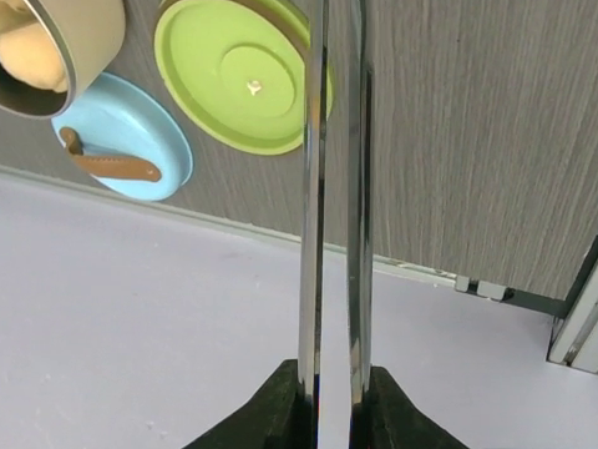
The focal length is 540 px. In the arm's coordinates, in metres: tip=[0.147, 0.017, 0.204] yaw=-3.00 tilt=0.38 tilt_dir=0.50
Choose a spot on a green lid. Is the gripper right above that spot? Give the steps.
Green lid: pixel (228, 55)
Going straight down, the gripper lands at: (481, 3)
Offset right in the image ≈ -0.133 m
Offset up in the image ≈ -0.048 m
Image right, in the arm's axes = (cos(yaw), sin(yaw)) = (cos(-3.00), sin(-3.00)) = (-0.990, -0.141)
Image up, in the arm's axes = (-sin(yaw), cos(yaw)) = (0.141, -0.990)
Move = offset right × image right + offset up × image up = -0.133 × (-0.990, -0.141) + (-0.048) × (0.141, -0.990) = (0.125, 0.066) m
New position = tip + move = (0.147, 0.017) + (0.125, 0.066) = (0.272, 0.083) m
Length of the move = √(0.125² + 0.066²) = 0.141 m
Lined up (within 0.02 m)? 0.141 ≥ 0.02, so no
